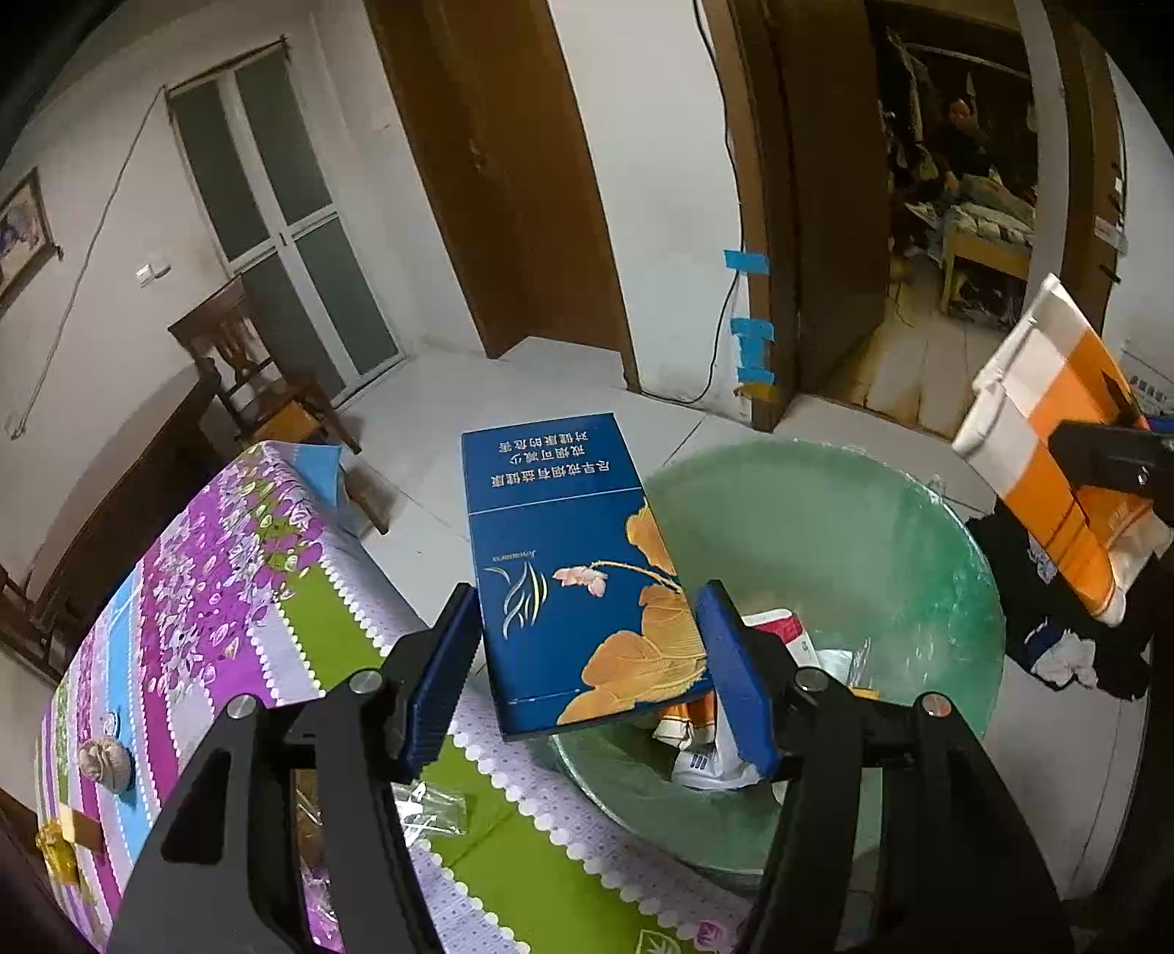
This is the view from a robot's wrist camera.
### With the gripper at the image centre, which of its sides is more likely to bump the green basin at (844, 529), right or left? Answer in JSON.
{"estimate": "right"}

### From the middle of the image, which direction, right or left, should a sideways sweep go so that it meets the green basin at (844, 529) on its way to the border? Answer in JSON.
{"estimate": "right"}

